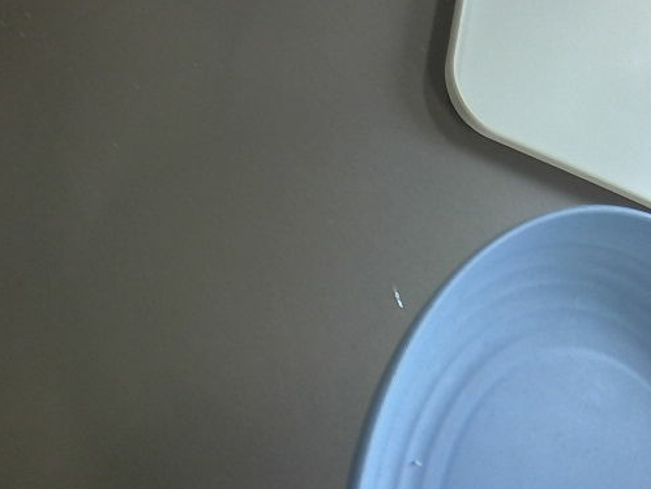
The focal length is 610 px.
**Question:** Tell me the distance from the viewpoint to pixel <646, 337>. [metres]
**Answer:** Approx. 0.224 m.

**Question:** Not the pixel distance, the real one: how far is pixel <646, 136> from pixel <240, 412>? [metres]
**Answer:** Approx. 0.318 m.

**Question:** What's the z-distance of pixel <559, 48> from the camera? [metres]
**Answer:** Approx. 0.383 m.

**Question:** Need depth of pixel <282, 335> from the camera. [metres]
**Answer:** Approx. 0.268 m.

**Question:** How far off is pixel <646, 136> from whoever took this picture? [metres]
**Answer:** Approx. 0.403 m.

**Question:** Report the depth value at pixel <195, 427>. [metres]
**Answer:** Approx. 0.243 m.

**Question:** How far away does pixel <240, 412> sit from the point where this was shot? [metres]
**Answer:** Approx. 0.252 m.

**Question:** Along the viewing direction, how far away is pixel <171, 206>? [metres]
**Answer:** Approx. 0.258 m.

